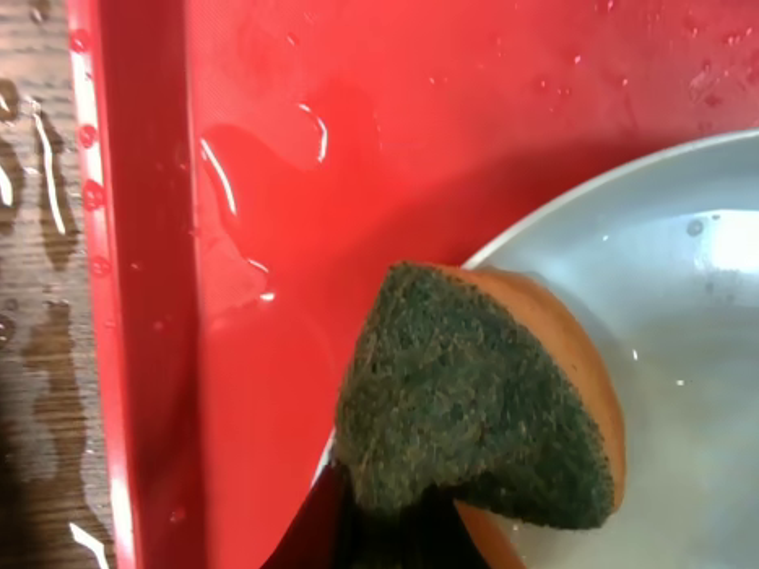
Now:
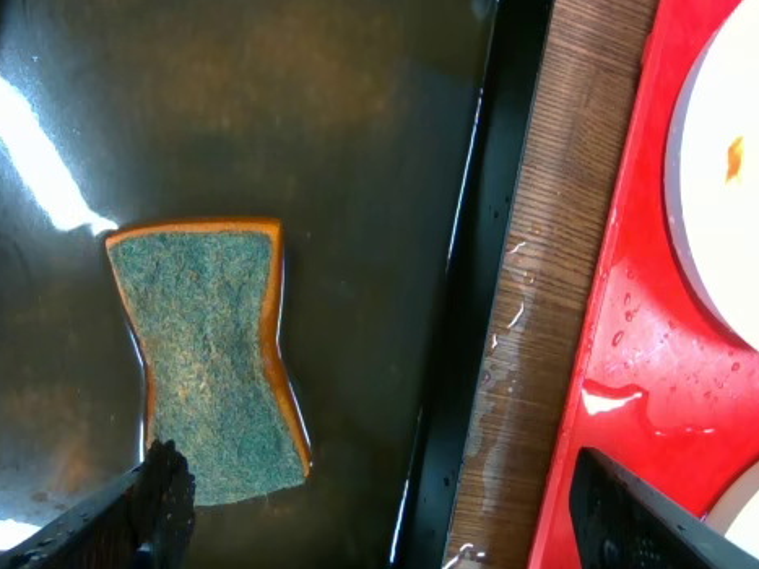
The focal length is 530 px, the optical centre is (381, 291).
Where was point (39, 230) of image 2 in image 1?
out of view
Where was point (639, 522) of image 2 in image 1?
on the gripper
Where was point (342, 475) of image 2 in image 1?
out of view
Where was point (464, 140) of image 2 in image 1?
out of view
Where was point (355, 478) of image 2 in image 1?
out of view
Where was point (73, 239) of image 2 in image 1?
out of view
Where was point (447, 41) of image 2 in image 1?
out of view
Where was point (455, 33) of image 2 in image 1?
out of view
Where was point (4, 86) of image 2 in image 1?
out of view
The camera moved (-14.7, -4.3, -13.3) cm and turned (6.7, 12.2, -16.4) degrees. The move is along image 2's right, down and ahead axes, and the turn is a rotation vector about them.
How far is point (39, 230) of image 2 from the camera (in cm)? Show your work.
In image 1: out of view, so can't triangulate
Estimated depth: about 17.7 cm
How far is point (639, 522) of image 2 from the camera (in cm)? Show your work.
In image 1: it moves with the camera, so can't triangulate
Estimated depth: about 7.0 cm
